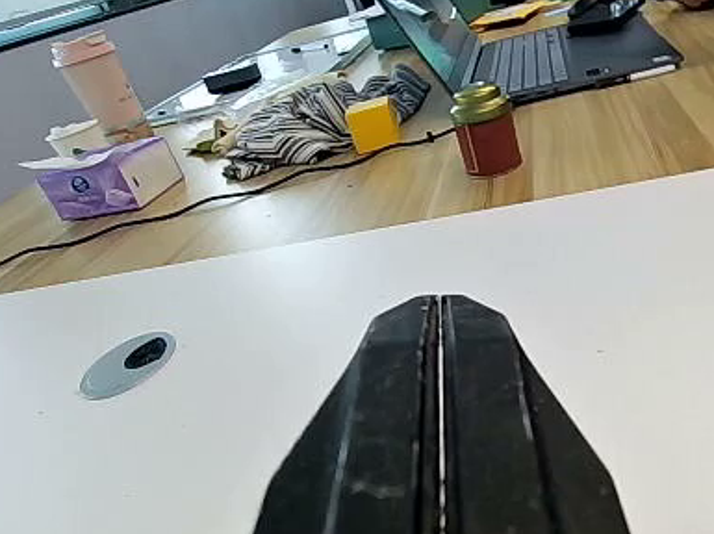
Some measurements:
### How wide does the hand have to open to take the tissue box seen at (119, 178)?
1) 133mm
2) 74mm
2

